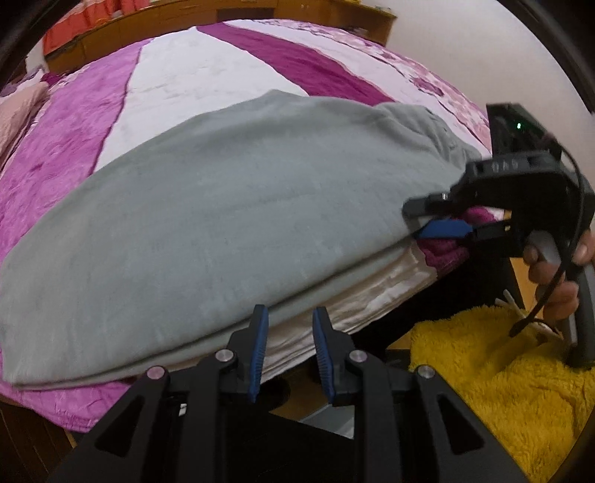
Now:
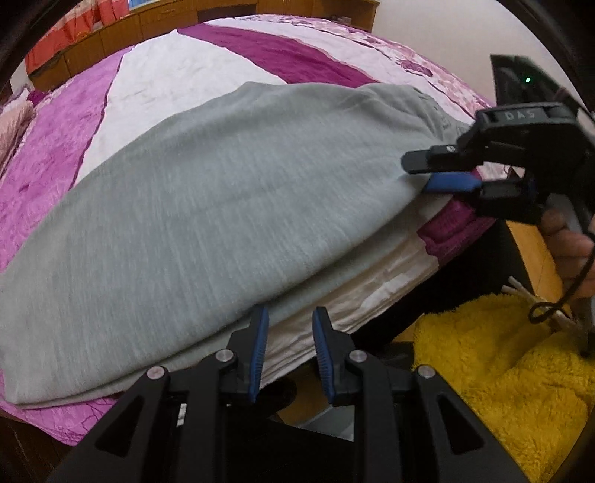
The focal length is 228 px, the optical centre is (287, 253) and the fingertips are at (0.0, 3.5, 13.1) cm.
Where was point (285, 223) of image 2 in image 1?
[308, 227]
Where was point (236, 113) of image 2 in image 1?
[263, 120]
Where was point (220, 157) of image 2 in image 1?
[248, 159]
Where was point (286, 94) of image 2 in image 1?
[309, 106]
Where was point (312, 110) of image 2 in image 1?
[332, 124]
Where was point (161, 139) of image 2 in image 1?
[191, 136]
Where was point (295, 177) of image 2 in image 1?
[316, 185]
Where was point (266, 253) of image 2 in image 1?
[290, 254]
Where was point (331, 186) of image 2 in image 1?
[348, 197]
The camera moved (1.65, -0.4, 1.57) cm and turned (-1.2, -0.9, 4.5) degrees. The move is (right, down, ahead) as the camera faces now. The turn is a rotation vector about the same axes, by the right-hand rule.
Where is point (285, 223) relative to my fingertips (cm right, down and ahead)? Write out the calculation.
In image 1: (308, 227)
Lens distortion: small
Without the rotation = (308, 227) rotated by (1.2, 0.9, -4.5) degrees = (309, 220)
Disparity in x = 309 - 285 = 24 px
Pixels from centre = 309 - 287 = 22 px
Depth = (focal length * move right - pixels from centre * move ahead) / disparity = (228 * 1.65 - 22 * 1.57) / 24 = (376.2 - 34.54) / 24 = 341.66 / 24 = 14.2 cm
Right of the camera = (x - centre x) * depth / focal length = (285 - 287) * 14.2 / 228 = -0.1 cm
Down from the camera = (y - centre y) * depth / focal length = (223 - 253) * 14.2 / 228 = -1.9 cm
From the fingertips = (right, down, depth) - fingertips = (-0.1, -1.9, 14.2) - (0.0, 3.5, 13.1) = (-0.1, -5.4, 1.1) cm
Between the fingers? no
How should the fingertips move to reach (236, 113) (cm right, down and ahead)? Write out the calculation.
In image 1: (263, 120)
Lens distortion: too large to triangulate
Depth: about 17.6 cm
Right of the camera: about -4.7 cm
Down from the camera: about -12.8 cm
From the fingertips = (right, down, depth) - fingertips = (-4.7, -12.8, 17.6) - (0.0, 3.5, 13.1) = (-4.7, -16.3, 4.5) cm
Between the fingers? no
